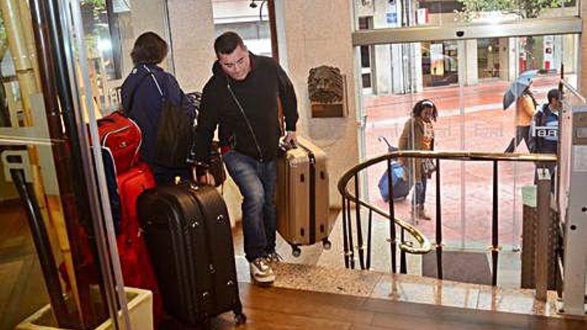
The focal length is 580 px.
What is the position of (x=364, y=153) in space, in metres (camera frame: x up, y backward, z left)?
(0.13, -6.32, -0.78)

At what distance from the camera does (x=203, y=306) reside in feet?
8.04

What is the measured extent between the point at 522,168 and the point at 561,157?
13.2 ft

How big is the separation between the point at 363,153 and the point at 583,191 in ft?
12.7

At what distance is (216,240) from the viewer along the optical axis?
8.02 feet

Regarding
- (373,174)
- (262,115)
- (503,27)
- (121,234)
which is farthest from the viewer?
(373,174)

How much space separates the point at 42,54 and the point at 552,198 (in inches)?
95.0

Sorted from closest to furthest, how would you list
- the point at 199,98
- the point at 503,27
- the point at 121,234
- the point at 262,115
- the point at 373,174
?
the point at 121,234, the point at 262,115, the point at 199,98, the point at 503,27, the point at 373,174

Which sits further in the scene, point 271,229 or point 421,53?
point 421,53

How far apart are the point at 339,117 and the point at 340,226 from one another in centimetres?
113

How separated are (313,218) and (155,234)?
3.99 feet

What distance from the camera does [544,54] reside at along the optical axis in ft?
19.1

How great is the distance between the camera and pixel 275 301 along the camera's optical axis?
2.88m

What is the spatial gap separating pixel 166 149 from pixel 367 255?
6.82ft

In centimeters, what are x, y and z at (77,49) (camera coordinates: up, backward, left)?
(27, -135, 50)

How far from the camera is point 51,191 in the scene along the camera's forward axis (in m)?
1.61

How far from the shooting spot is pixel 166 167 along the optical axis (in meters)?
2.85

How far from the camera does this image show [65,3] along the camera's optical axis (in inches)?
50.9

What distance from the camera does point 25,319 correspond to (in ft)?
6.28

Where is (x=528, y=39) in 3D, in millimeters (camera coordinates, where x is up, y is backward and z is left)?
(1251, -5730, -2333)

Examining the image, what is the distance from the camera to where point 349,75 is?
229 inches

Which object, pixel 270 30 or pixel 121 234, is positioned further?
pixel 270 30

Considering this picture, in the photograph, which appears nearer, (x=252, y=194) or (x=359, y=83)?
(x=252, y=194)
